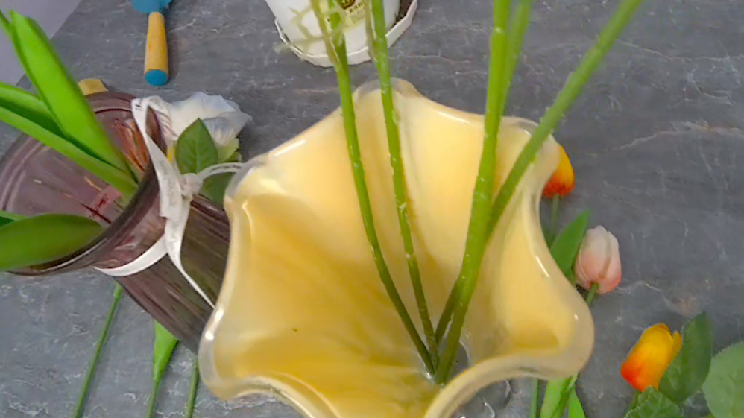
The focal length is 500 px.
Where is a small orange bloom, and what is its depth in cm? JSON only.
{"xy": [657, 346], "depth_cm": 32.5}
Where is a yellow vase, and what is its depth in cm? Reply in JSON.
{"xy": [304, 337], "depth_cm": 21.7}
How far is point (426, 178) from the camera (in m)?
0.232
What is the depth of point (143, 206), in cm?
23.6
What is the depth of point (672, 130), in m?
0.431
